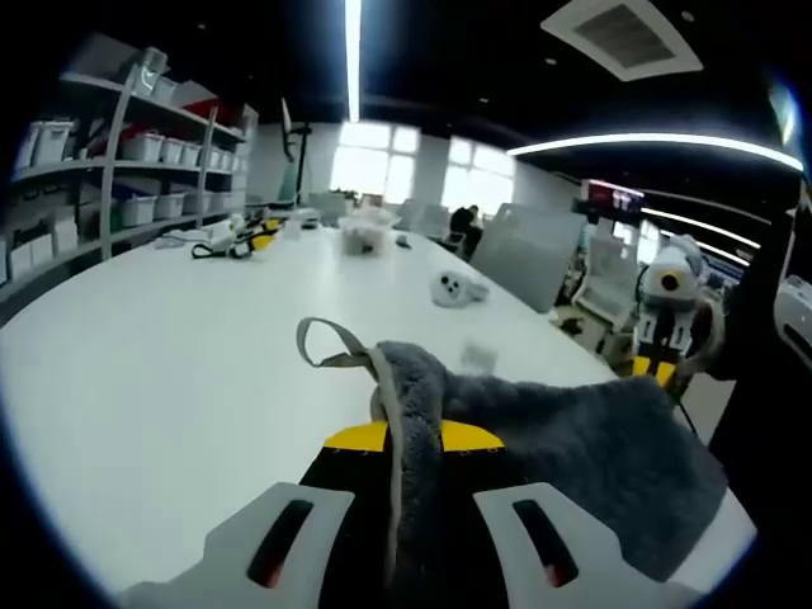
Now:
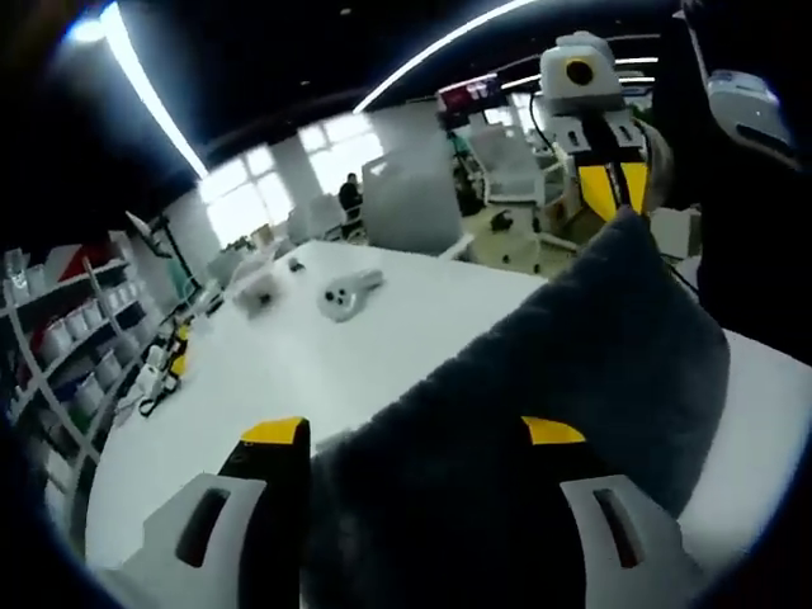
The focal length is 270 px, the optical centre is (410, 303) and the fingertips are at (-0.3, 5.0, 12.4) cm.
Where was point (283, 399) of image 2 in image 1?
[347, 326]
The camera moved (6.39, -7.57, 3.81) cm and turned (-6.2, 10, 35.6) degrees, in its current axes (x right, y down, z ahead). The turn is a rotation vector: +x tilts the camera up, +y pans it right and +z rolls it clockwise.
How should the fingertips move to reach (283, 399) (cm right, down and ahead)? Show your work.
In image 1: (347, 326)
Lens distortion: too large to triangulate
Depth ≈ 29.4 cm
Right of the camera ≈ -15.9 cm
Down from the camera ≈ 11.9 cm
From the fingertips = (right, down, depth) - fingertips = (-15.9, 11.9, 29.4) - (-0.3, 5.0, 12.4) = (-15.6, 6.9, 17.0) cm
Between the fingers? no
